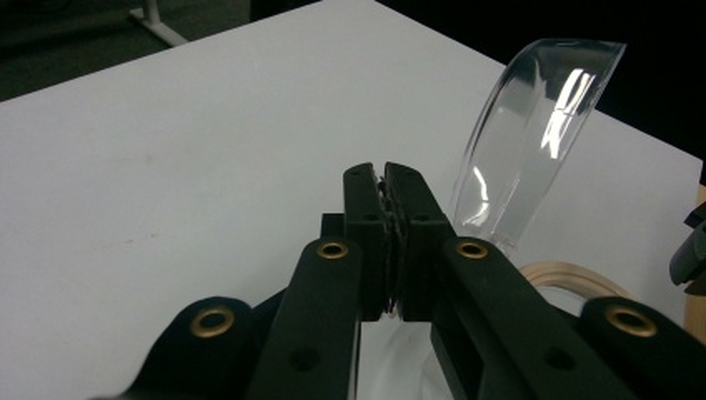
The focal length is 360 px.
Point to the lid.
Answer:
(533,125)

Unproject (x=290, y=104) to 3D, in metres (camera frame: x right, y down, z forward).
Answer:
(-0.061, -0.093, 0.350)

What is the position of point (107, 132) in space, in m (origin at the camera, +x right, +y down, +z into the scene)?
(-0.193, -0.053, 0.282)

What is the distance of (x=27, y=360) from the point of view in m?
0.177

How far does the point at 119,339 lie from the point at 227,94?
0.233m

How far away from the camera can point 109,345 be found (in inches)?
7.39

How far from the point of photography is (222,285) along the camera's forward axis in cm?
22.0

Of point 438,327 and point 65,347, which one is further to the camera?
point 65,347

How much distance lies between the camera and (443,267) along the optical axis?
0.247ft

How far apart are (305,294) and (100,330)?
187mm

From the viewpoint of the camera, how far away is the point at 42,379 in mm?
174

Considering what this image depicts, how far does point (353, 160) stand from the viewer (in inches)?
12.41

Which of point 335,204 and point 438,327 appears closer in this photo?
point 438,327

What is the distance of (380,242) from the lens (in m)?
0.085

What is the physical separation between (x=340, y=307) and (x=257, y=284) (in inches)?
6.97

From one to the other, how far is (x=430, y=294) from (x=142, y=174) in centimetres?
24.9

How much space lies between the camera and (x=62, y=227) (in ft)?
0.736

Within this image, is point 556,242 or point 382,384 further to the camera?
point 556,242
